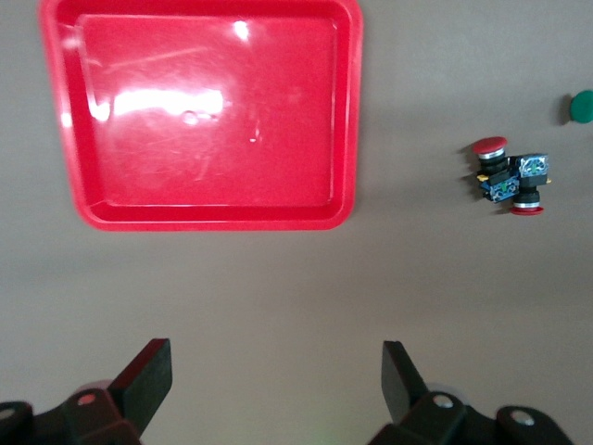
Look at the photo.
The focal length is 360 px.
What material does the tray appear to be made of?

The tray appears to be made of smooth, glossy plastic.

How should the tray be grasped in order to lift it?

Gently, by its raised rim.

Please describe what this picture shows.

The picture shows a shiny red tray on a plain grey surface, with a small multicoloured object and part of a green item to its right, and two black gripper fingers at the bottom edge.

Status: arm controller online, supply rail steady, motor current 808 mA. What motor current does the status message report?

808 mA

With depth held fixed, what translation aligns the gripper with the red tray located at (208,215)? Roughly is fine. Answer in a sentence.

Move 103 mm to the left and 51 mm up to align with the red tray located at (208,215).

